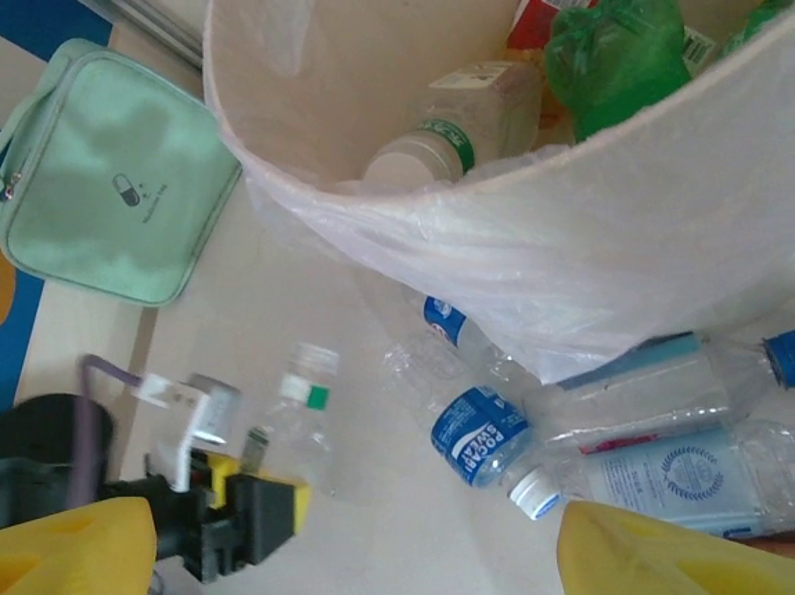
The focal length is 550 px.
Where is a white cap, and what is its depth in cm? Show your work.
Pixel: (535, 494)
Edge pixels: (522, 479), (551, 509)
Size in the image = √((551 − 522)² + (509 − 479)²) = 42 px
True size ≈ 2.6 cm
Distance = focal length × true size / size in the image = 550 × 2.6 / 42 = 34.0 cm
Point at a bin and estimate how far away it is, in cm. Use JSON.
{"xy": [633, 235], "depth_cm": 13.8}
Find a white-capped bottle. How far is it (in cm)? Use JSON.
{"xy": [477, 114], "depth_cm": 27.2}
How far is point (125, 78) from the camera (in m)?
0.560
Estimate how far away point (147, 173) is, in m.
0.622
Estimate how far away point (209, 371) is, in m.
0.660
